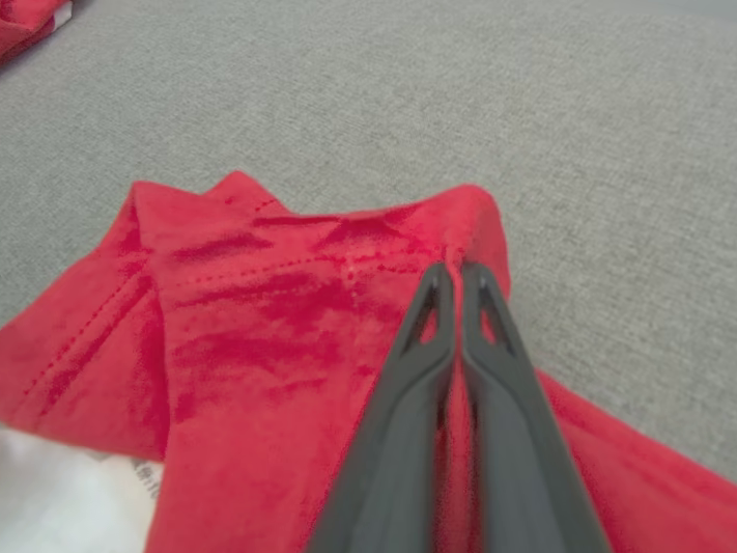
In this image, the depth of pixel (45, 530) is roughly 111 mm.
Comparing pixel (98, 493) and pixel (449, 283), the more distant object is pixel (98, 493).
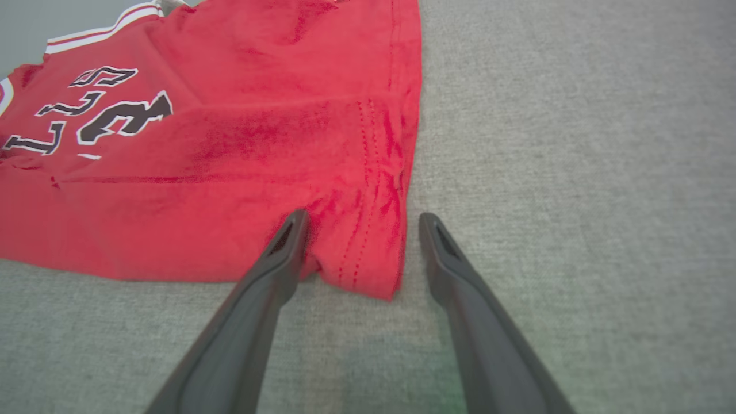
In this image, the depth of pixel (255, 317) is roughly 66 mm.
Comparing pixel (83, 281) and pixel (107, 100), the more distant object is pixel (107, 100).
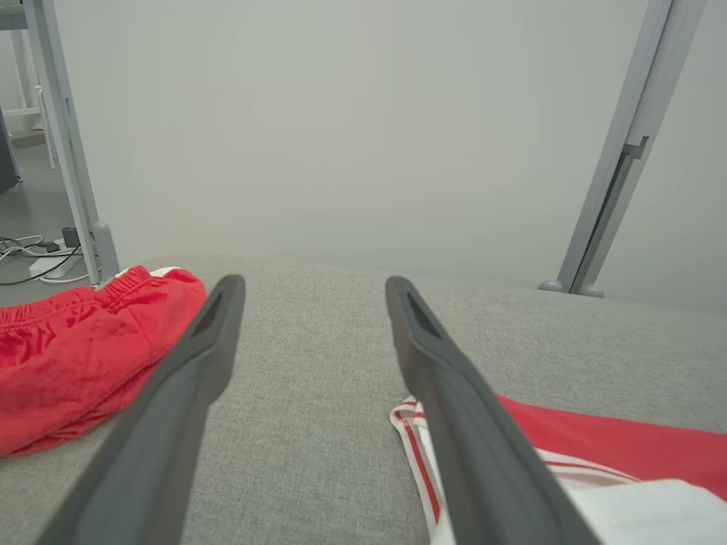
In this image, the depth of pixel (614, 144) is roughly 591 mm.
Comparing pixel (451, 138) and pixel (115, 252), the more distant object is pixel (115, 252).
